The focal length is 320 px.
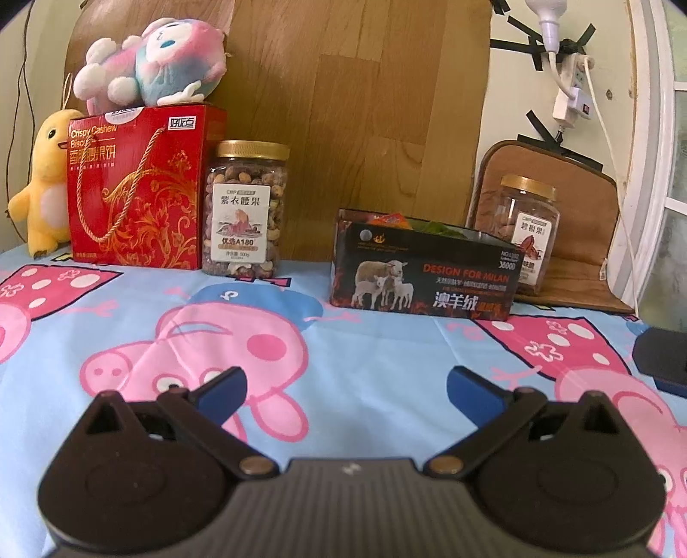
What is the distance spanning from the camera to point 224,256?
33.1cm

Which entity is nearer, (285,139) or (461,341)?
(461,341)

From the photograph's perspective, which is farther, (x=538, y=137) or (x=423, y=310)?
(x=538, y=137)

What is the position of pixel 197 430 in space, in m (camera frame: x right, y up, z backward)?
(-0.040, -0.035, -0.071)

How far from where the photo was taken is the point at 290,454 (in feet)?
0.470

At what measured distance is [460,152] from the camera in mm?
445

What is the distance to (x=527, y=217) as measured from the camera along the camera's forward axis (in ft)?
1.250

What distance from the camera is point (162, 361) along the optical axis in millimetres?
187

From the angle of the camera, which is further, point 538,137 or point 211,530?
point 538,137

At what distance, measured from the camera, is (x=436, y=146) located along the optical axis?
439 mm

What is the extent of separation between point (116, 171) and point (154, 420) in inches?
13.57

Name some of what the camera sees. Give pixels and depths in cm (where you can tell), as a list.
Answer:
- red biscuit gift box [138, 185]: 29.2 cm
- cartoon-pig cloth [344, 344]: 24.5 cm
- yellow plush [43, 180]
- brown mat [571, 206]: 47.2 cm
- pecan jar [526, 232]: 38.7 cm
- pink-blue plush [150, 65]: 24.3 cm

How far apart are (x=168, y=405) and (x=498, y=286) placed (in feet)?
1.034

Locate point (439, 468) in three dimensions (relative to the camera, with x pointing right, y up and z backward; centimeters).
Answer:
(1.8, -3.6, -5.8)

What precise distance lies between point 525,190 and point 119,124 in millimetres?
524

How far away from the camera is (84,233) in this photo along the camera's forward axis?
0.981 feet

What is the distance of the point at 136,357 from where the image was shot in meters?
0.183

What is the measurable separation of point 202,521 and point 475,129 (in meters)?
0.540
